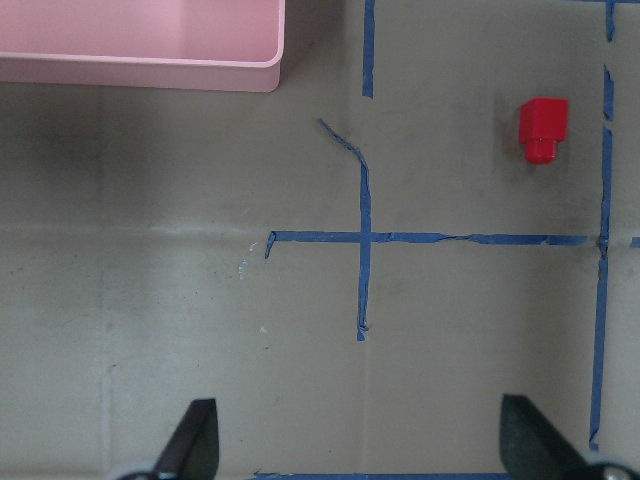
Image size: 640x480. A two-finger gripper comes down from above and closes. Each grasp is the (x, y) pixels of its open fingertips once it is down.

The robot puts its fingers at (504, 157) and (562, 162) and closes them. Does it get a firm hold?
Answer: Yes

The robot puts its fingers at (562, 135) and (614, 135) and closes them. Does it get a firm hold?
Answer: No

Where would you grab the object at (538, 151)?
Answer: [[504, 134], [569, 135]]

